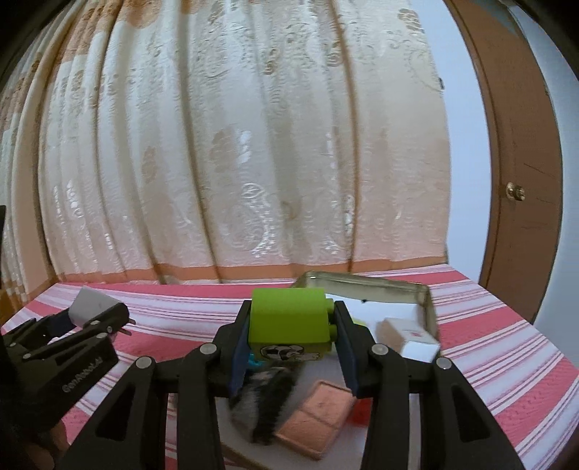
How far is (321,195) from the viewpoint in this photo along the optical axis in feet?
1.28

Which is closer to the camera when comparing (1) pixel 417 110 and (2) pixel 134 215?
(1) pixel 417 110

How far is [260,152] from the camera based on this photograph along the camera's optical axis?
356mm

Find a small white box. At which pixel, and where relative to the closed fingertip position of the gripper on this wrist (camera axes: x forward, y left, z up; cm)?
(405, 334), offset (5.3, -10.8, -4.6)

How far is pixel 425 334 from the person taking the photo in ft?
0.61

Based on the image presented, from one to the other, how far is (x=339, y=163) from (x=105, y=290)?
60.1 centimetres

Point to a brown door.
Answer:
[521, 181]

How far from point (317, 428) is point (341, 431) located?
0.093ft

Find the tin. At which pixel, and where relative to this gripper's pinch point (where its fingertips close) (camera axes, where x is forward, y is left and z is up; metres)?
(362, 280), offset (0.199, -0.107, -0.012)

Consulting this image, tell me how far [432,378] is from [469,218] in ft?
2.11

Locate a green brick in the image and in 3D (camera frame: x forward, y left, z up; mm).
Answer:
[290,325], at (99, 1, -36)

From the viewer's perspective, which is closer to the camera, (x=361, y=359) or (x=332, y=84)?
(x=361, y=359)

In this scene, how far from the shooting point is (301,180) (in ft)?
1.28

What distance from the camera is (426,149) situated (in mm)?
351

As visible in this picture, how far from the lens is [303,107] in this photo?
340 mm

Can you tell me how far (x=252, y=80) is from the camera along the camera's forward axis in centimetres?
30.3

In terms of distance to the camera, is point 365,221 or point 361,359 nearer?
point 361,359

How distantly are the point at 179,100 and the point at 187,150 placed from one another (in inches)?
4.17

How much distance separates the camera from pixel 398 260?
17.73 inches

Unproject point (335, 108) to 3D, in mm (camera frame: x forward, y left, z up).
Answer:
(335, -78, 252)

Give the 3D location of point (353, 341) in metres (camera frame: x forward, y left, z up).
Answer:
(0.082, -0.025, -0.037)
